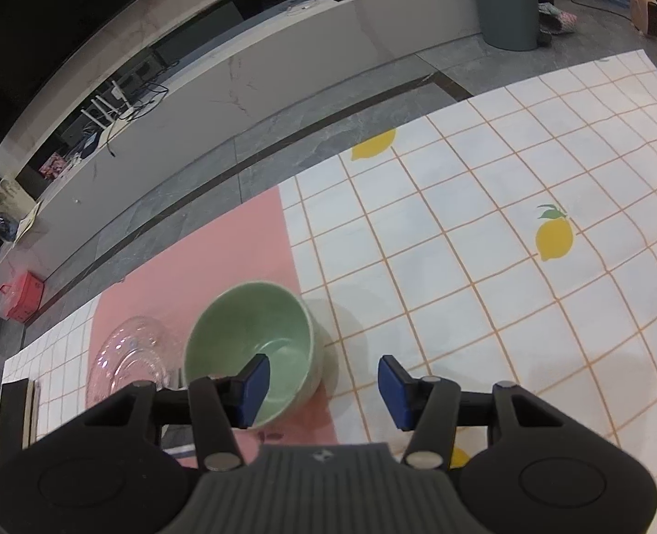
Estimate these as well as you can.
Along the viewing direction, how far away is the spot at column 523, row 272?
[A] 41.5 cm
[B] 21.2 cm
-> B
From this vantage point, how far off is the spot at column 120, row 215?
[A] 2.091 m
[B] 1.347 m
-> B
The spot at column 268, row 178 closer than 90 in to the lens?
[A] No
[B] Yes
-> B
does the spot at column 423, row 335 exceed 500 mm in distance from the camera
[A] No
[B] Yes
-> A
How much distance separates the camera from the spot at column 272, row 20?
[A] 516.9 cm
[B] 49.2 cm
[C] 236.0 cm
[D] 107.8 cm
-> D
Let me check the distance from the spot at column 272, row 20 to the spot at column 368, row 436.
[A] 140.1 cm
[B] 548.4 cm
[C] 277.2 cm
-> A
